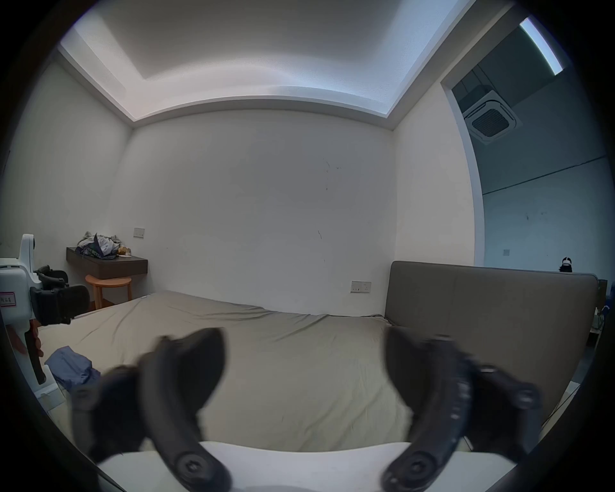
- What distance separates point (294, 311) from the camera (m)?
- approx. 1.42 metres
- Work out how far point (437, 291) is from the camera's viewpoint. I need it in m.
- approx. 0.84 metres
- Point (288, 364) — depth (m)?
- approx. 0.69 metres
- How far does the camera sit from point (428, 149) (m)?
- approx. 1.04 metres
- For this image, determine the depth of point (286, 211). I need it in m.
- approx. 1.44 metres
- Please estimate how far point (428, 149) lies from point (350, 220). I need it in m.
- approx. 0.87 metres
- Report the depth value at point (225, 191). I need it in m.
- approx. 1.40 metres
